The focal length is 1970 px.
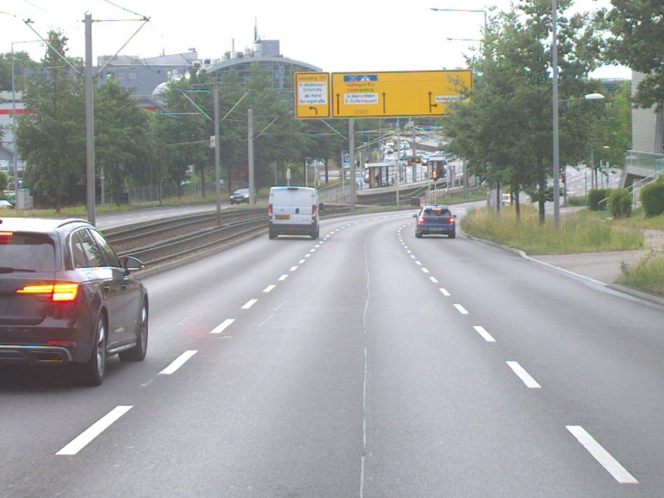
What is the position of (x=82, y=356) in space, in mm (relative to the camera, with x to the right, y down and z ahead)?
(-1932, 832, 15315)

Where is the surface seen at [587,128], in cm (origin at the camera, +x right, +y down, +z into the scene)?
(920, -429, 7073)

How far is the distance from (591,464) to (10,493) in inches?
139

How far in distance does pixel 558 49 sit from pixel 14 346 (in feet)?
182

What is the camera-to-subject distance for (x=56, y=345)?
15.1 meters

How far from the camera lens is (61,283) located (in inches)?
599

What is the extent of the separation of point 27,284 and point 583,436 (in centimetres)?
454

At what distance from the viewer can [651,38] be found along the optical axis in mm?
31933

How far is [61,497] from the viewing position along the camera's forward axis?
1052cm

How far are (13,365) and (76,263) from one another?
0.92 m

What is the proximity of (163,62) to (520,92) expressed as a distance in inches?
580

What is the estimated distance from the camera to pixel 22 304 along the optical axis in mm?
15224

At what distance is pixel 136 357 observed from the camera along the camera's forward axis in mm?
18650

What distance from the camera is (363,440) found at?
13.1 meters

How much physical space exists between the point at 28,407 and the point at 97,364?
794mm

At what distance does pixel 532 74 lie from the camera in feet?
238

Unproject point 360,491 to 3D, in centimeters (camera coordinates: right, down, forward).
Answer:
(15, 131, 1074)

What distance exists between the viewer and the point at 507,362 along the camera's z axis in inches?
773
